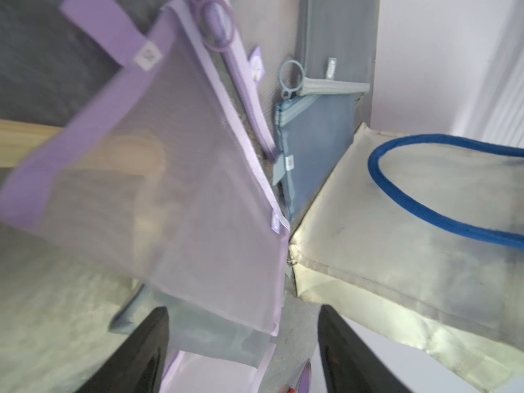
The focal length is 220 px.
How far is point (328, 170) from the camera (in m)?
0.304
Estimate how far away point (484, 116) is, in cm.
40.0
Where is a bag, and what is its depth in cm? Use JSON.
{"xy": [448, 292], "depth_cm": 21.7}
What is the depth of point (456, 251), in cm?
22.9
